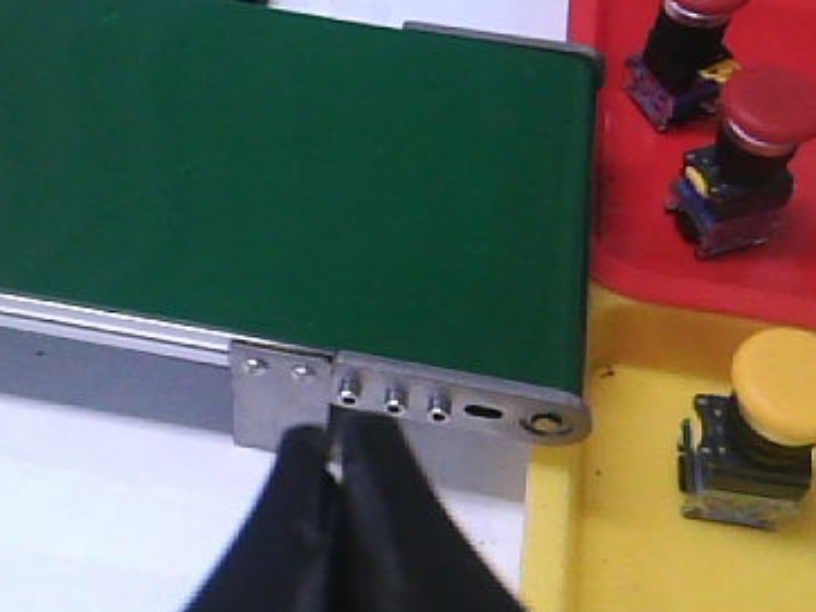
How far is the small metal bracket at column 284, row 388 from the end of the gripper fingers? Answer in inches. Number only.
9.6
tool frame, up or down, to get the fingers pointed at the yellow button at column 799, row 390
down
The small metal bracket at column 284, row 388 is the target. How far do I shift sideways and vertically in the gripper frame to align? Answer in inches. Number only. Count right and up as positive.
[-0.8, -4.3]
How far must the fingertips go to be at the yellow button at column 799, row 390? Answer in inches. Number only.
10.0
